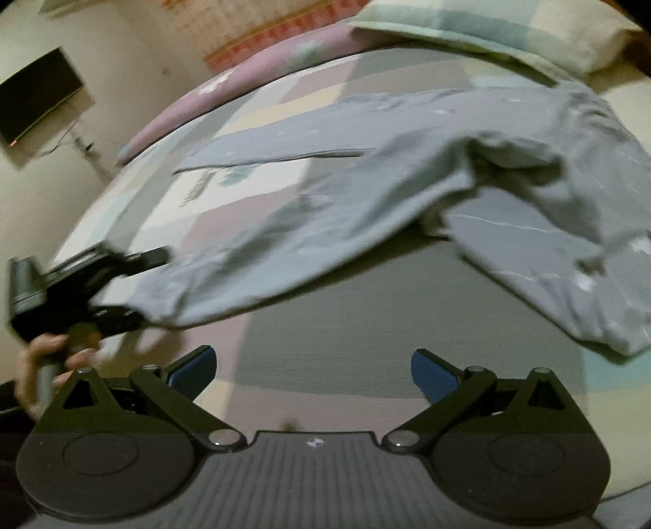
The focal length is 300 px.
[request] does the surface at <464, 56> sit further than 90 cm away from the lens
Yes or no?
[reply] no
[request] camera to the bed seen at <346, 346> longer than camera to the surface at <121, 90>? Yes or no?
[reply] no
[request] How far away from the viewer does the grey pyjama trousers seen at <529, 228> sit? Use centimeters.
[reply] around 17.8 cm
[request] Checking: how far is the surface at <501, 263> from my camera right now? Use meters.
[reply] around 0.176 m
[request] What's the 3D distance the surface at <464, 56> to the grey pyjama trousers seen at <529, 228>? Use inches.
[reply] around 19.7 in
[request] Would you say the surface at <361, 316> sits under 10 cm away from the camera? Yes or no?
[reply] no
